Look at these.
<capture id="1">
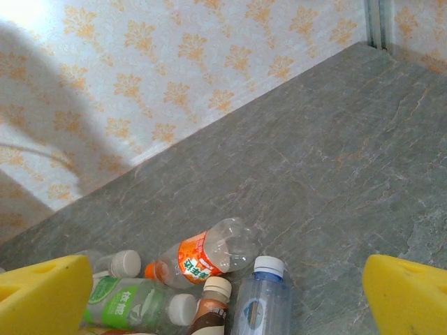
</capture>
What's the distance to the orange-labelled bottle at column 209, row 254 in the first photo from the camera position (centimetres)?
Around 31.5 centimetres
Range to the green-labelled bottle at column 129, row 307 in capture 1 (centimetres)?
Around 31.2 centimetres
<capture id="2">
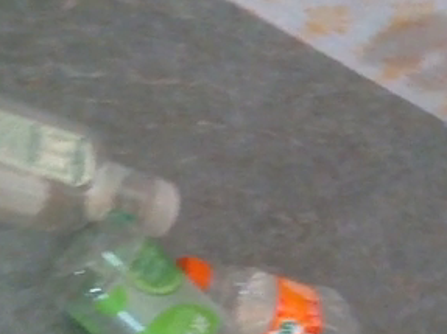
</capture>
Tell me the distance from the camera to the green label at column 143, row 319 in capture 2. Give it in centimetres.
Around 35.0 centimetres
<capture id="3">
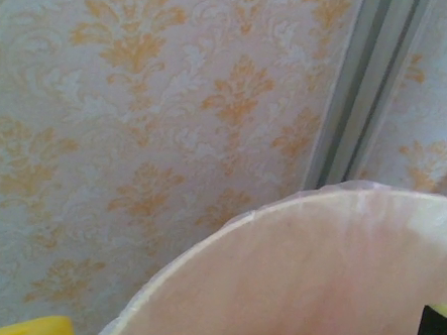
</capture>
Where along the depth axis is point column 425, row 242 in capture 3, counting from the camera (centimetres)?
Around 19.6 centimetres
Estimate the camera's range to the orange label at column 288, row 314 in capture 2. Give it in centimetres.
Around 43.3 centimetres
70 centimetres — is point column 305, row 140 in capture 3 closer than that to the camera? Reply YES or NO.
YES
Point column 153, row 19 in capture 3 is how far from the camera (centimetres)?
Around 20.4 centimetres
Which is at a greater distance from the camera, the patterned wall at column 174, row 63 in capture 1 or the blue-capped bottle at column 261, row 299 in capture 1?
The patterned wall
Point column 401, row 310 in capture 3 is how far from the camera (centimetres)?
Around 21.7 centimetres
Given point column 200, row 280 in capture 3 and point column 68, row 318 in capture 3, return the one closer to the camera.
Point column 200, row 280 in capture 3
